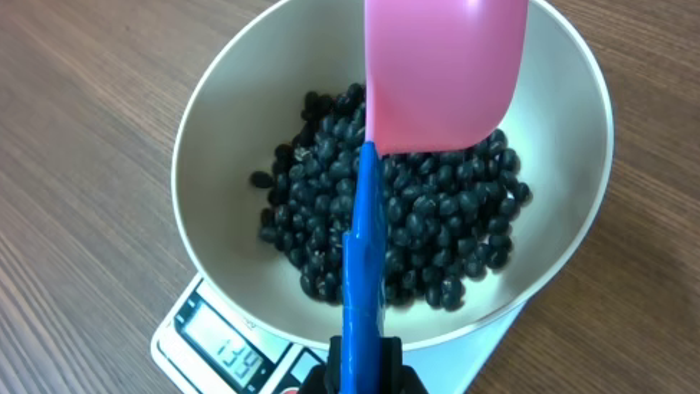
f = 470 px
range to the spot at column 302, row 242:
22.3 centimetres
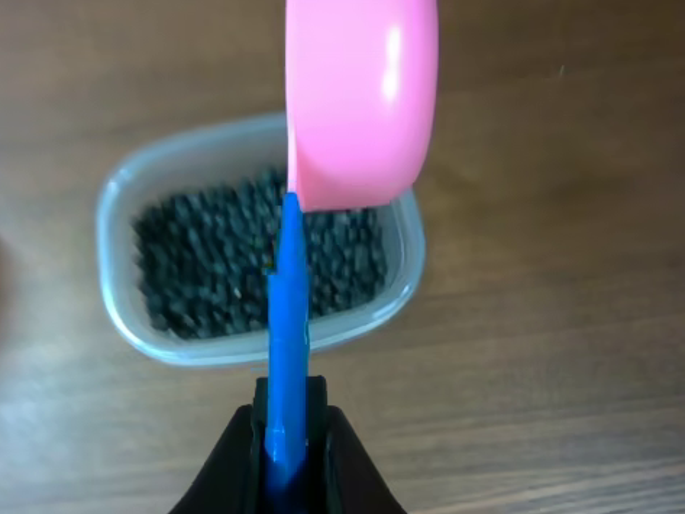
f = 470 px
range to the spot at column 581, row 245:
31.2 centimetres
